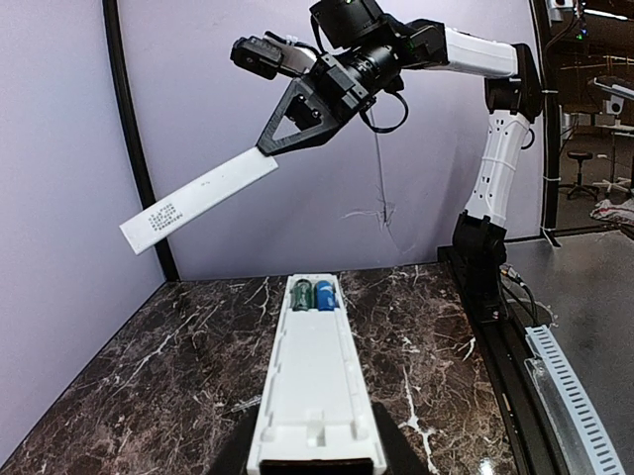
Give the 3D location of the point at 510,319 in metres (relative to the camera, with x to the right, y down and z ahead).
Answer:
(0.335, 0.133, 0.486)

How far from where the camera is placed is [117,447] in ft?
1.188

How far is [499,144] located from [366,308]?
37.1 centimetres

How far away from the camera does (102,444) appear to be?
365 millimetres

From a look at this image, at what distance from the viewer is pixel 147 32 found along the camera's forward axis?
0.687 metres

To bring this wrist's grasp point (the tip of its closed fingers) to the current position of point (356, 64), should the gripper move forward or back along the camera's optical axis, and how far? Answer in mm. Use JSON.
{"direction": "forward", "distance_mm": 230}

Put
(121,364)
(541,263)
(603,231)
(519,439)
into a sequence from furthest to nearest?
(603,231) → (541,263) → (121,364) → (519,439)

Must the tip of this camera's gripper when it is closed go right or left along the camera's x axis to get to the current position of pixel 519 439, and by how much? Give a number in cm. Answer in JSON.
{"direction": "right", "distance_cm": 24.2}

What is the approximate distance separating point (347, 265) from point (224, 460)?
79.0 cm

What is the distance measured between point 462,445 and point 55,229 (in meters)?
0.760

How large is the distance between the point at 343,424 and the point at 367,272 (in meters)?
0.676

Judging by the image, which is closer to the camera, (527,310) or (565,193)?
(527,310)

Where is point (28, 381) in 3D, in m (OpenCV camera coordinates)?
(-0.497, 0.253, 0.421)

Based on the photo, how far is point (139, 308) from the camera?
744 mm

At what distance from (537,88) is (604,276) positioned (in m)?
0.405

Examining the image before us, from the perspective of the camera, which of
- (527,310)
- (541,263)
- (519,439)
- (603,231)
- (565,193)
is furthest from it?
(565,193)

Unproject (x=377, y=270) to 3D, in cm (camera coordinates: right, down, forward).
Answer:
(15.2, 7.0, 73.6)

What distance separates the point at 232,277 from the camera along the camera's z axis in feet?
2.977

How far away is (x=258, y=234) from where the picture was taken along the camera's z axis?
2.789 ft

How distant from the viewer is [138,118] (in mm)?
782

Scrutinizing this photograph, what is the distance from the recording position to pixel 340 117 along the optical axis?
12.19 inches

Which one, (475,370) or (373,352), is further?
(373,352)

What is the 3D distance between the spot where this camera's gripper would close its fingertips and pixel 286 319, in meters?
0.053

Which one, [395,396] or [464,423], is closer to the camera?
[464,423]

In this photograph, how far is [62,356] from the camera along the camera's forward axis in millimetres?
514

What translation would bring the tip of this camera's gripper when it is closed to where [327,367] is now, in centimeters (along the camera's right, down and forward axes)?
(0.3, -1.4, 0.9)

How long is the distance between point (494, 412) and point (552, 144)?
2.002ft
